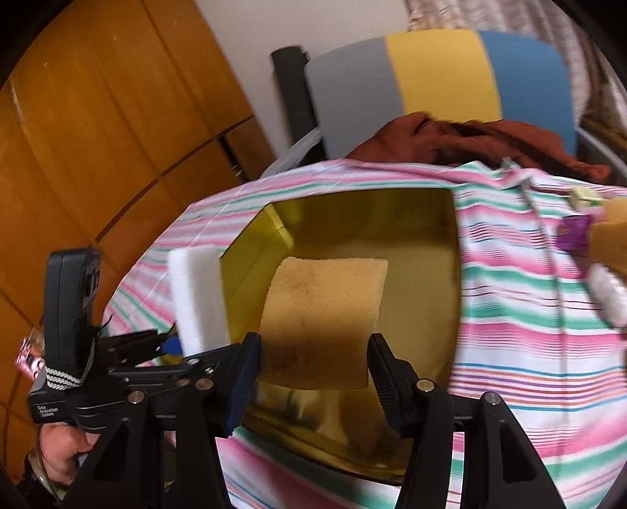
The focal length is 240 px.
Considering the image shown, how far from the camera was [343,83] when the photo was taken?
0.740m

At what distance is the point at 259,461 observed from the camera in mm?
160

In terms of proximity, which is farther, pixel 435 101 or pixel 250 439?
pixel 435 101

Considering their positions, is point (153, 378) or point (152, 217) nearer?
point (153, 378)

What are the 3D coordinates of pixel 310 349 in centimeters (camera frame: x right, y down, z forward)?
(-0.1, 3.7, 11.3)

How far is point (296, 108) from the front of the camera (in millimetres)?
970

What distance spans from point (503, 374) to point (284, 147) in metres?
1.573

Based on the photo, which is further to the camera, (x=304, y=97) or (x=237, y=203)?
(x=304, y=97)

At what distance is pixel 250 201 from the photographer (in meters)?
0.554

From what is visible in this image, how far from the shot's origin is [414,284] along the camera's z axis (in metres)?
0.230

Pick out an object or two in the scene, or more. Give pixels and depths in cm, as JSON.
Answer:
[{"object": "yellow sponge", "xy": [325, 321], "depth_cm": 11.4}]

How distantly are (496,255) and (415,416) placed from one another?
0.223 meters

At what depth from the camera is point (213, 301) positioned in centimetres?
17.2

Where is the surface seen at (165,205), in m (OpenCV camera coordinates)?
(-0.609, -0.286, 0.841)

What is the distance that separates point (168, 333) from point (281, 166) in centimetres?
68.3

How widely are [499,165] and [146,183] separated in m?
1.129

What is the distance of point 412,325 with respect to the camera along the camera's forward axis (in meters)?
0.203

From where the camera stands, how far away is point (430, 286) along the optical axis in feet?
0.728
